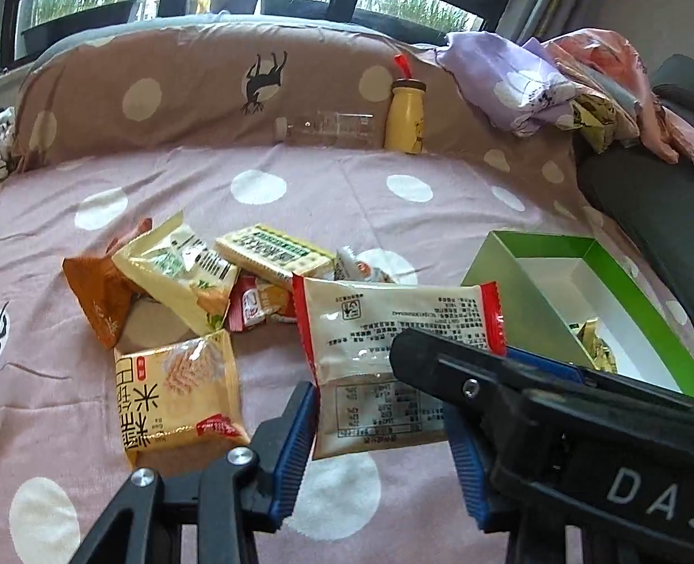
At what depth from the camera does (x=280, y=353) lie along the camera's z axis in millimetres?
242

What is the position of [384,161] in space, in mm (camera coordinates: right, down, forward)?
(55, -188, 506)

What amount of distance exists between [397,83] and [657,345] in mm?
568

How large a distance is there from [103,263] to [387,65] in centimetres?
55.8

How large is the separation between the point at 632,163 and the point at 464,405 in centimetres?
95.9

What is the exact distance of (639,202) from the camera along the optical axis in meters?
0.602

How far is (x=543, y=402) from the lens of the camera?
0.154 feet

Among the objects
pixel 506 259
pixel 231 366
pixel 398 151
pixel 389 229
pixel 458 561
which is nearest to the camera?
pixel 458 561

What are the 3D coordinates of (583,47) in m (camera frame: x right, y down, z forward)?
(0.573, -0.628, 0.565)

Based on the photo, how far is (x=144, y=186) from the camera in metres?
0.350

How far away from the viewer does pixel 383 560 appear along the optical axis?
145 mm

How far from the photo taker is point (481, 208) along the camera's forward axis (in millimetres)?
465

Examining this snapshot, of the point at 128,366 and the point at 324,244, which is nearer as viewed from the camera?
the point at 128,366

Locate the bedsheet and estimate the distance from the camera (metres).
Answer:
[330,209], 0.383 metres

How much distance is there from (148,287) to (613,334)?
490 mm

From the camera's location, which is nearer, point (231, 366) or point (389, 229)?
point (231, 366)

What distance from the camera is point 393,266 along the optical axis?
33.3 cm

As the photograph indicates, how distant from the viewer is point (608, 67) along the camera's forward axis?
0.570m
